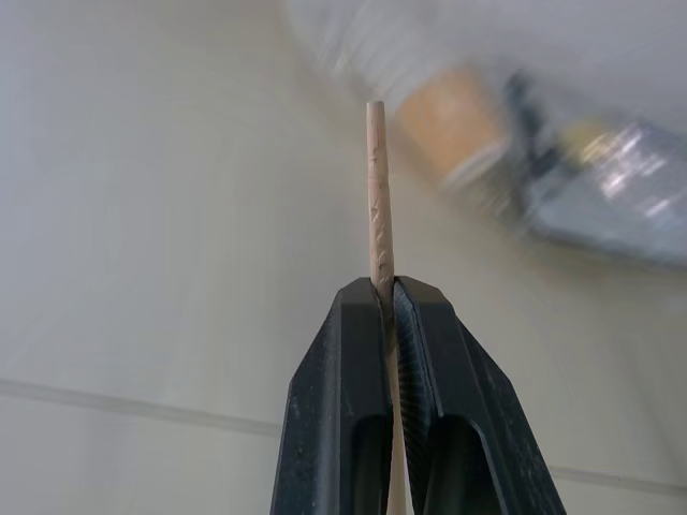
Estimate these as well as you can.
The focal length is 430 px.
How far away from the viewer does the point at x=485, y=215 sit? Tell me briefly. The camera is 31.5 cm from the point at x=485, y=215.
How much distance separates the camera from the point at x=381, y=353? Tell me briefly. 6.8 cm.
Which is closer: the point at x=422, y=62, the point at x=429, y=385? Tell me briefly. The point at x=429, y=385, by the look of it.
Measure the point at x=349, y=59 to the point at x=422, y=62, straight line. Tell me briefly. Around 5.5 cm.
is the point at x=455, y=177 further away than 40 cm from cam No
